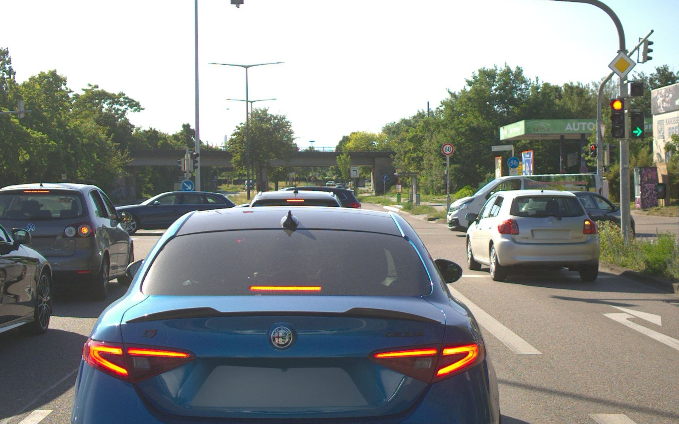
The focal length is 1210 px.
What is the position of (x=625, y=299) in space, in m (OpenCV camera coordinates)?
(4.11, 1.30, 17.31)

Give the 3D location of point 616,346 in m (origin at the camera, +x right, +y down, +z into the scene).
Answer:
(2.76, 1.37, 11.96)

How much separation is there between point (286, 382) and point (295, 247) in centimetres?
60

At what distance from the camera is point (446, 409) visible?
4615mm

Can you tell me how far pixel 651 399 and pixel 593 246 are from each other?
34.8 ft

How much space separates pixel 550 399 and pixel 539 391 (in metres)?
0.46

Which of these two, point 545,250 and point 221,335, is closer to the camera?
point 221,335

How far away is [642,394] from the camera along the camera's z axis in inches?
362

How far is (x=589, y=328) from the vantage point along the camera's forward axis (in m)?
13.6

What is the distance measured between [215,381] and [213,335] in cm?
18

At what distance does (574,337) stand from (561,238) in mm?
6764

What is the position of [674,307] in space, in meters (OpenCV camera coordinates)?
(4.51, 1.33, 16.23)

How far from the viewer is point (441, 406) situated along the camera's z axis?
4.64 metres

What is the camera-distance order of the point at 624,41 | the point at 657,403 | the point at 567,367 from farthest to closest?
the point at 624,41, the point at 567,367, the point at 657,403

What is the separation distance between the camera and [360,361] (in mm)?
4585

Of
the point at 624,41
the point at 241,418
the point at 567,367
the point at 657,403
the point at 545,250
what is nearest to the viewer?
the point at 241,418

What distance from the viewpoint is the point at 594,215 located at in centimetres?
1960

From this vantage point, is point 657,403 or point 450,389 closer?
point 450,389

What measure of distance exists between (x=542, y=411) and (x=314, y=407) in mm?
4195

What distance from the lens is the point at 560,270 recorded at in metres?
20.4

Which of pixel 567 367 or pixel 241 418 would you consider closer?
pixel 241 418

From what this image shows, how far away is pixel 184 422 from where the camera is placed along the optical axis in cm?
461

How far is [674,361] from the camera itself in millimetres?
11064
